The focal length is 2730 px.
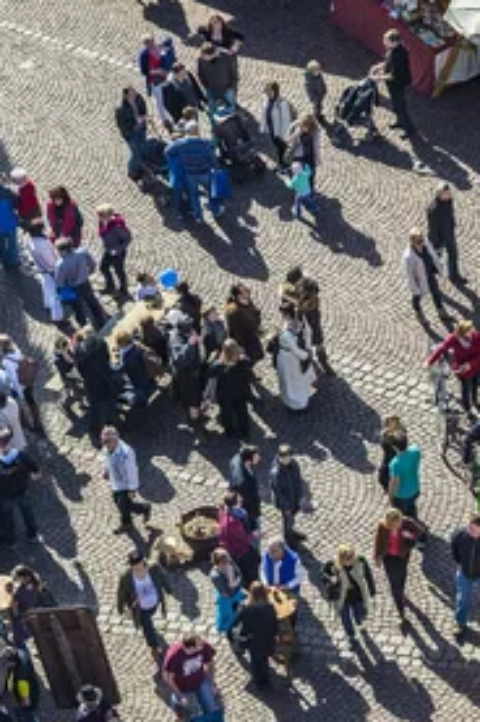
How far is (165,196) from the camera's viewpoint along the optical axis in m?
33.8

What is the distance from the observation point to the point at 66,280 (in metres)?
31.1

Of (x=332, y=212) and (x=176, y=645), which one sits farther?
(x=332, y=212)

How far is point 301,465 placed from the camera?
95.2ft

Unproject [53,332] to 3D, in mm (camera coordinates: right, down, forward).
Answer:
(-2161, -332, 31672)

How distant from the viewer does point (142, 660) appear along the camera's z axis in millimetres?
26723

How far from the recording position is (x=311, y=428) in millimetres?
29600

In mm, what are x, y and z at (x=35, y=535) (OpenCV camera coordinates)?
(-2137, 1823, 28446)

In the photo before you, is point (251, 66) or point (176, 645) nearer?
point (176, 645)

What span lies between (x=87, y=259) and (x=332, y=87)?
19.5 feet

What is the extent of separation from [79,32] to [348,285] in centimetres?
761

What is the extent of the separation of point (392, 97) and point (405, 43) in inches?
47.1

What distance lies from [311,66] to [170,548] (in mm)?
8806

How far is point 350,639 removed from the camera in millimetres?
26675

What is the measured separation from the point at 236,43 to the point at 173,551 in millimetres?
10332

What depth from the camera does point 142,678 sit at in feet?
86.8

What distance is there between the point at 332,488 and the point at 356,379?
79.0 inches

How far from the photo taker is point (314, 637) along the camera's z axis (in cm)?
2676

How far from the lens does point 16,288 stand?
32.5 meters

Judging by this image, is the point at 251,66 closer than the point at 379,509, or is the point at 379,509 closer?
the point at 379,509

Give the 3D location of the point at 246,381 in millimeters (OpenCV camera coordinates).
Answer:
(70, 223, 29138)
